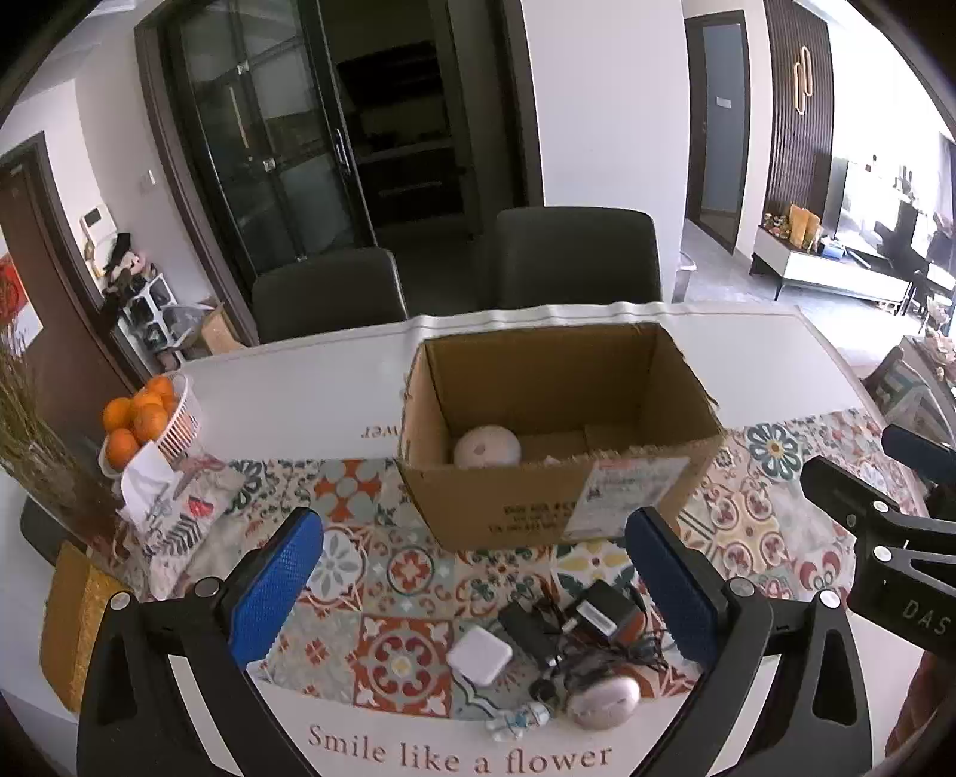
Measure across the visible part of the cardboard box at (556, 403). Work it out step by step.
True size: about 19.5 cm
Opposite edges: (550, 327), (569, 539)
Size in pixels = sqrt((569 - 550)^2 + (539 - 327)^2) = 213 px
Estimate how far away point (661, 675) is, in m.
0.23
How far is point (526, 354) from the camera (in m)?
0.35
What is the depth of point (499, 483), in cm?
24.5
